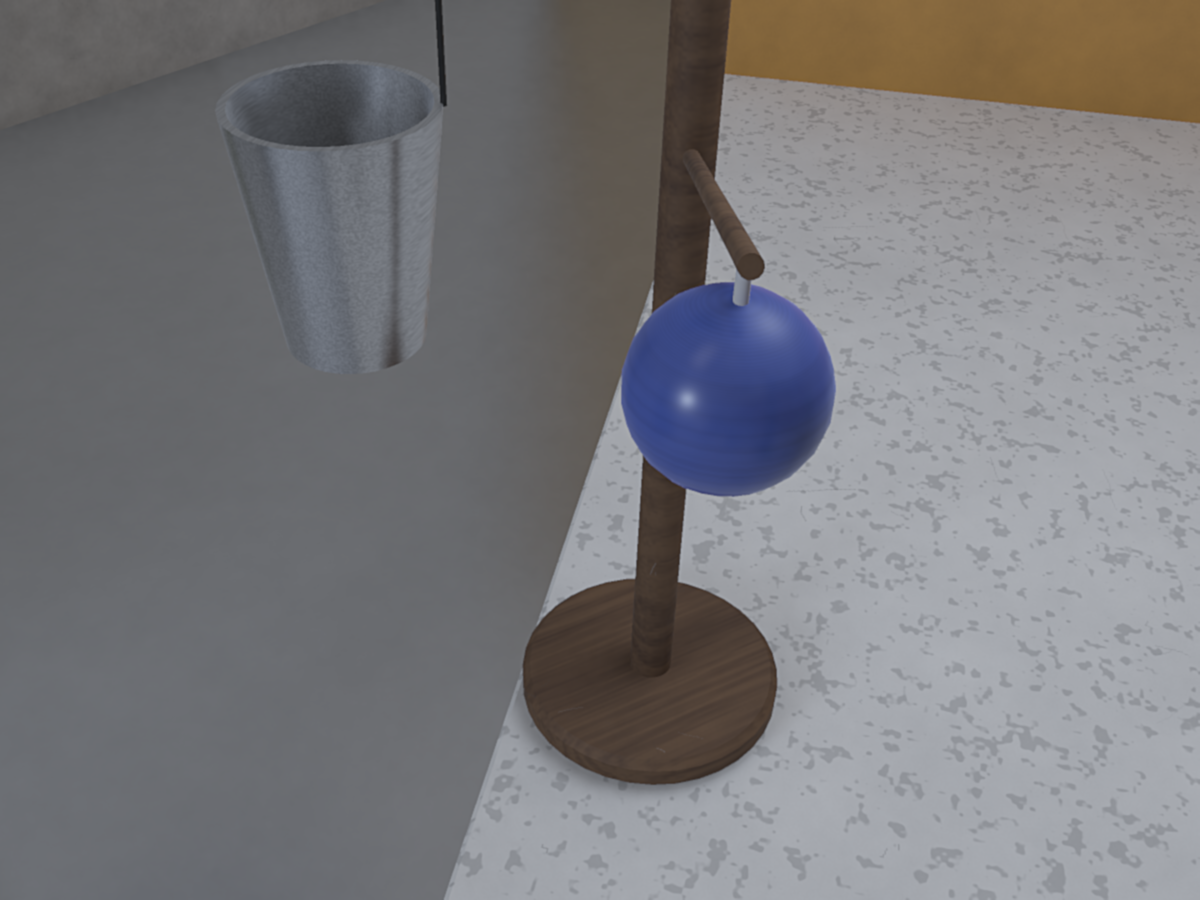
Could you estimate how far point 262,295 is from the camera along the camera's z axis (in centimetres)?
194.1

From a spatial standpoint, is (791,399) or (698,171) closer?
(791,399)

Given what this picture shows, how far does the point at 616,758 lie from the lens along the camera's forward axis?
471mm

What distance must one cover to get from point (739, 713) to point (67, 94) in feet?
7.821

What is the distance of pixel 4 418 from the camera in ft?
5.515

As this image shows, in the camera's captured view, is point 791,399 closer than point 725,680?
Yes

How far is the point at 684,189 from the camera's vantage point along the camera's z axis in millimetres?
369

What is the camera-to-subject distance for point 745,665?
19.97 inches

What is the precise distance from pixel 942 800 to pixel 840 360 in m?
0.294

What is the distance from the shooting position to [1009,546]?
58.8cm

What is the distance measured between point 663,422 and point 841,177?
69.4 centimetres

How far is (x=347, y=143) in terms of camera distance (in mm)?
446

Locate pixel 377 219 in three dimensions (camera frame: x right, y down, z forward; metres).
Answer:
(-0.071, -0.073, 0.400)

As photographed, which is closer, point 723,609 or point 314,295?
point 314,295

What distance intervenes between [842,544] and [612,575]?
0.361ft

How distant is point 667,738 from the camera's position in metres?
0.477

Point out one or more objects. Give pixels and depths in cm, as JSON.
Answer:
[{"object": "ball", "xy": [728, 390], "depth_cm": 23.1}]

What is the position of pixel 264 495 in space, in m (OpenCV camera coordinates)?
(-0.419, 0.057, 1.573)
